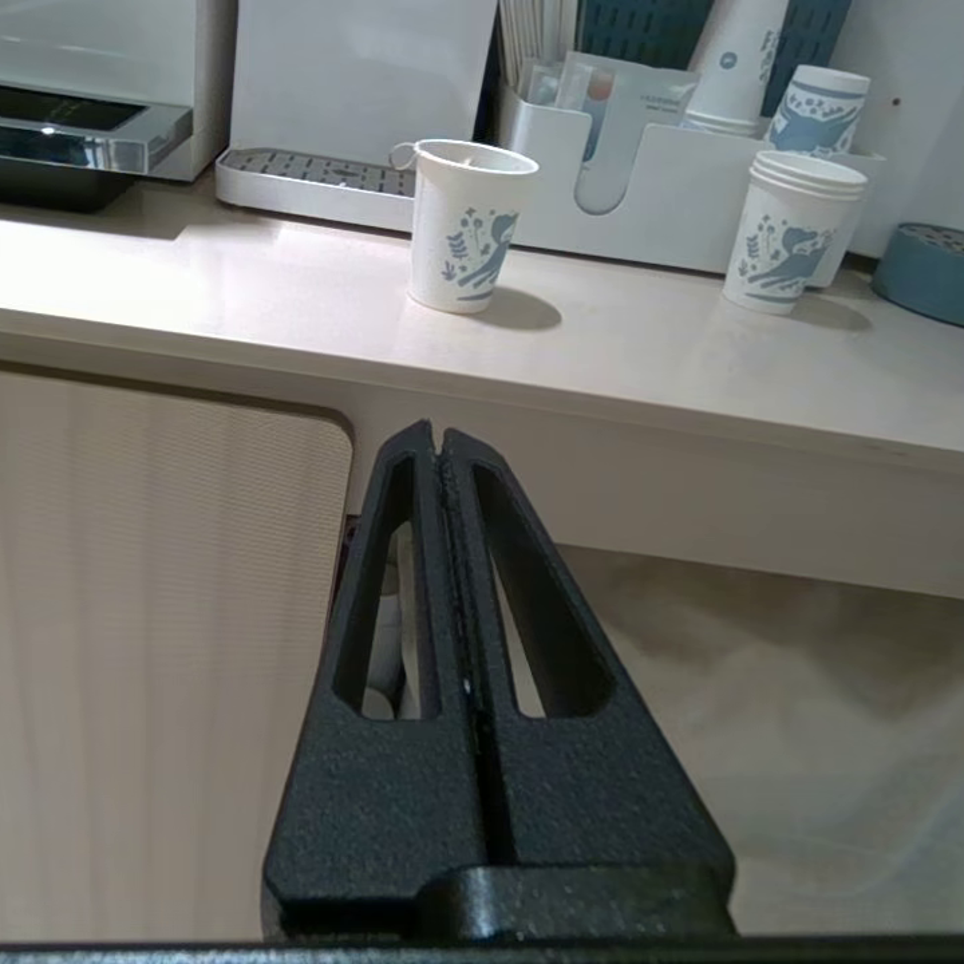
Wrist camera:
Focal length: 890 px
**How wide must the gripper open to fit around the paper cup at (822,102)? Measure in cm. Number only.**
6

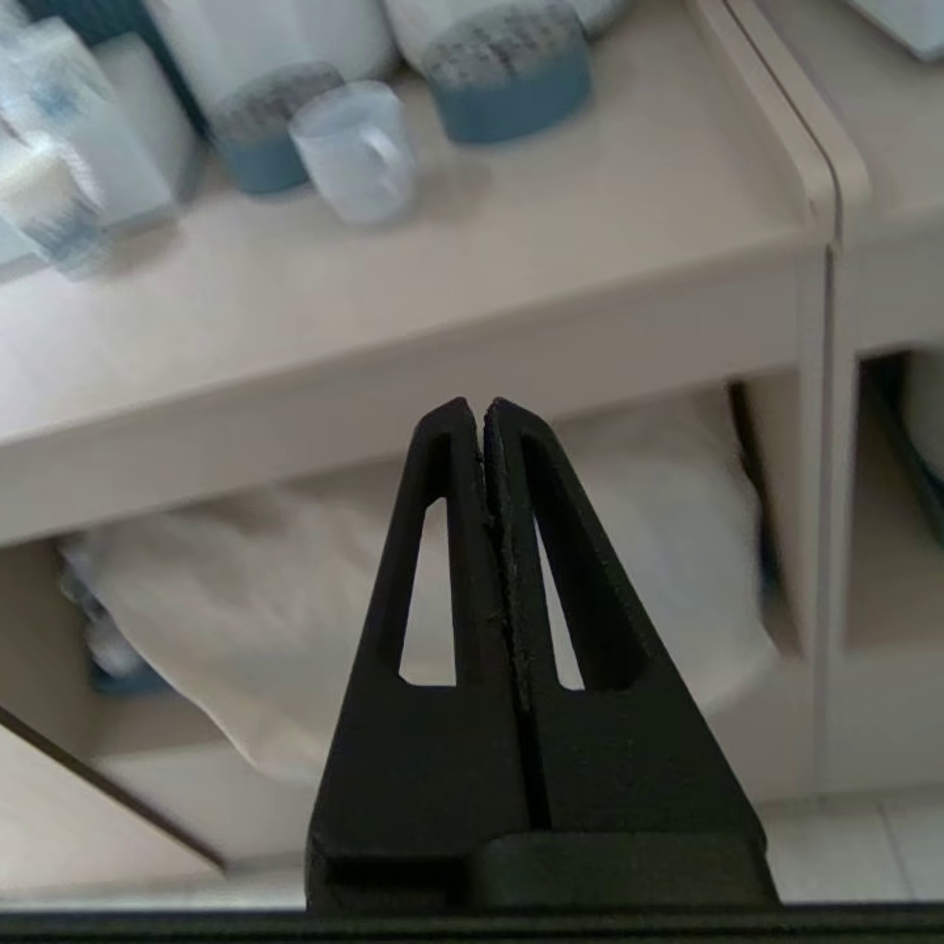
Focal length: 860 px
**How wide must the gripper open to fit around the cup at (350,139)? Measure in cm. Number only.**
7

